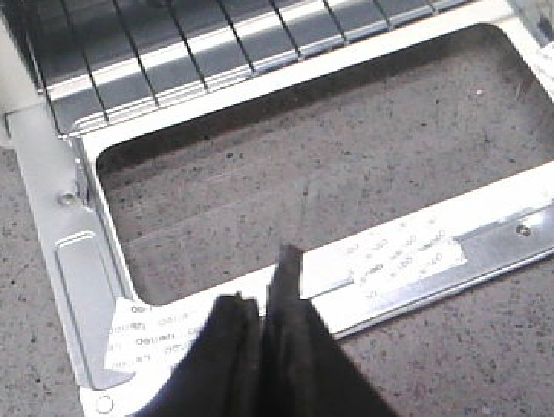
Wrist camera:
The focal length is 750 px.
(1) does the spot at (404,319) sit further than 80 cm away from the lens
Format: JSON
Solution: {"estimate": false}
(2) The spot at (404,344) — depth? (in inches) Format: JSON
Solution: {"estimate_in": 13.8}
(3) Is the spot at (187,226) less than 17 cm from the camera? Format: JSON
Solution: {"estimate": false}
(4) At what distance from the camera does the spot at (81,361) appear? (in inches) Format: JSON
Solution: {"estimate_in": 12.3}
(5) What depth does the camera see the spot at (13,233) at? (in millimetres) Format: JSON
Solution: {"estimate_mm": 385}
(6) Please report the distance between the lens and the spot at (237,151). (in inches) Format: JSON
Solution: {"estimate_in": 15.9}
